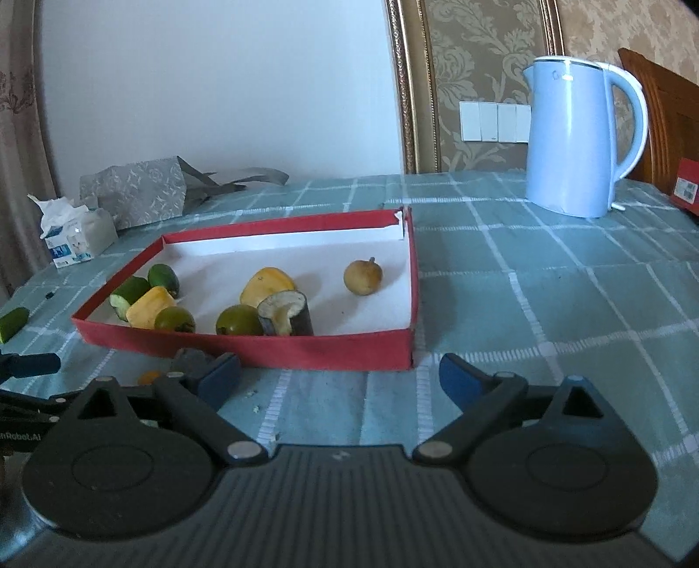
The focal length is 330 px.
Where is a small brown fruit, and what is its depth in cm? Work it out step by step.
Pixel: (363, 278)
Endpoints: (343, 281), (382, 274)
Apparent size = sqrt((382 - 343)**2 + (281 - 274)**2) = 40 px
Real size ~ 3.2 cm
Depth = focal length * real size / apparent size = 330 * 3.2 / 40 = 26.4 cm
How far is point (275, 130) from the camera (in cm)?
76.3
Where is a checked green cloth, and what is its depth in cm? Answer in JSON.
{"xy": [546, 306], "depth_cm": 22.9}
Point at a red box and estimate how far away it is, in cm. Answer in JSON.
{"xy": [306, 350], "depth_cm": 19.6}
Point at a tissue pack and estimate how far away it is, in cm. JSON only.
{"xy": [74, 232], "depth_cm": 43.9}
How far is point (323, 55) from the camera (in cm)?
65.4
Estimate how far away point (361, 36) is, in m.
0.621
